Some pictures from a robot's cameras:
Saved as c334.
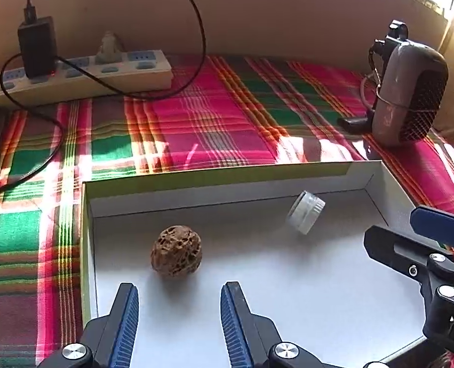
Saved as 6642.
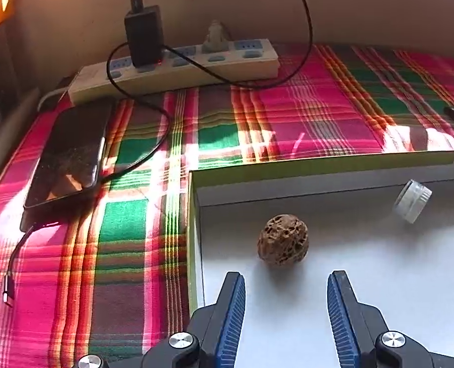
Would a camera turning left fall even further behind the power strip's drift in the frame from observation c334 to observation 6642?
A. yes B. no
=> A
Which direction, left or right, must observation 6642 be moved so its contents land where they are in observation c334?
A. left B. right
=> A
